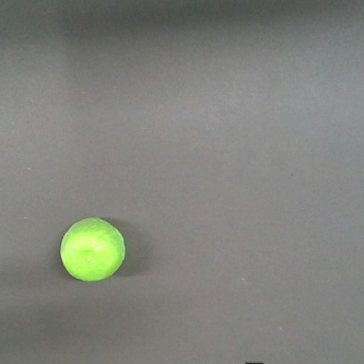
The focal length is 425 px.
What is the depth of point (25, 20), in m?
0.50
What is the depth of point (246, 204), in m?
0.53
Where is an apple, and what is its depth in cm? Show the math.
Position in the image: (91, 249)
Edge pixels: (68, 273), (115, 227)
Span in pixels = sqrt((115 - 68)^2 + (273 - 227)^2) = 66 px
True span ≈ 7.8 cm
Depth = focal length * true span / span in pixels = 425 * 7.8 / 66 = 50.2 cm
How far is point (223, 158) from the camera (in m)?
0.52
